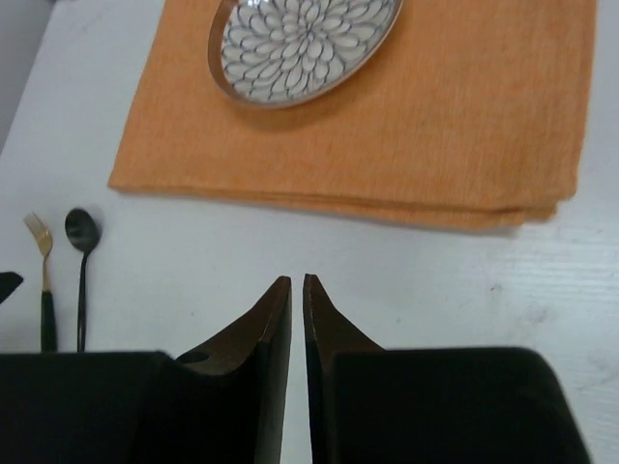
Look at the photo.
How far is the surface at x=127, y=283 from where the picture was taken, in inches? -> 16.2 in
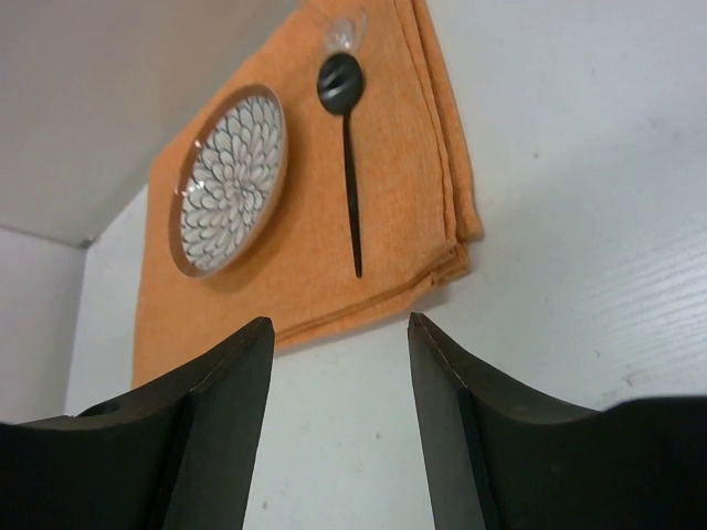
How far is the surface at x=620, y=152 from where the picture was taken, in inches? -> 9.0 in
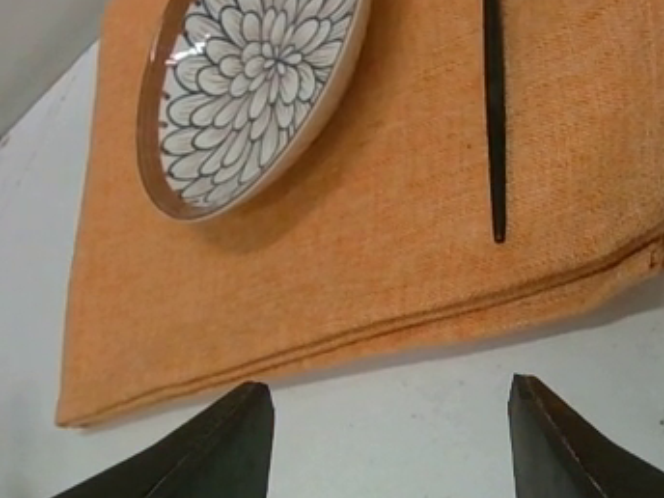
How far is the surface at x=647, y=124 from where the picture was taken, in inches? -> 9.2 in
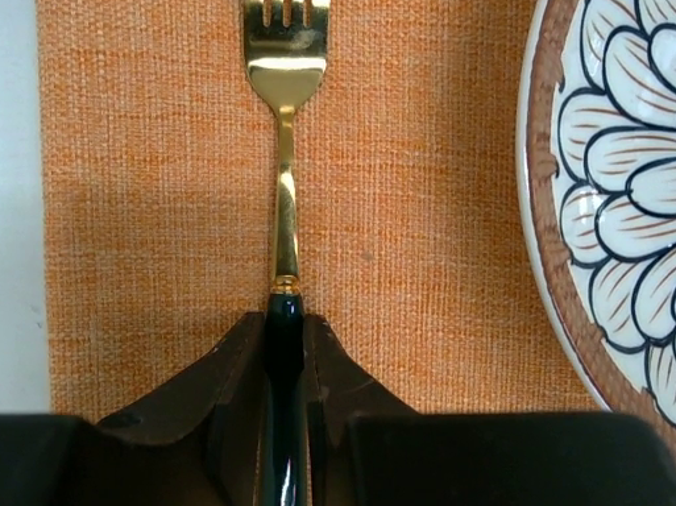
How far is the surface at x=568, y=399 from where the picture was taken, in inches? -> 6.1 in
